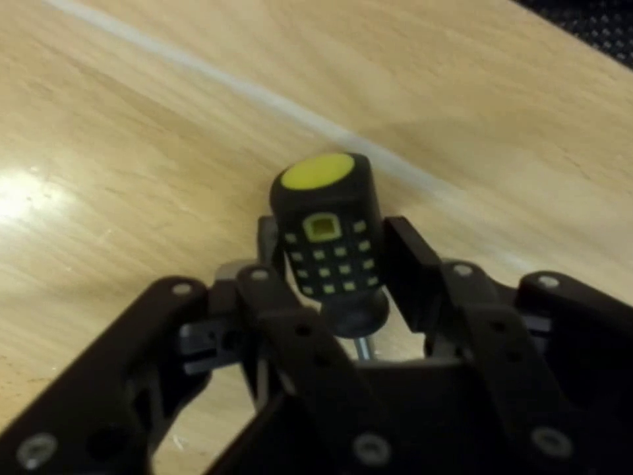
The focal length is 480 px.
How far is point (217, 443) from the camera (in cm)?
21.4
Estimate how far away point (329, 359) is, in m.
0.090
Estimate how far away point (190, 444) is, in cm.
21.6
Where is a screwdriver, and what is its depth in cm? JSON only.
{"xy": [323, 195], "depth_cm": 14.6}
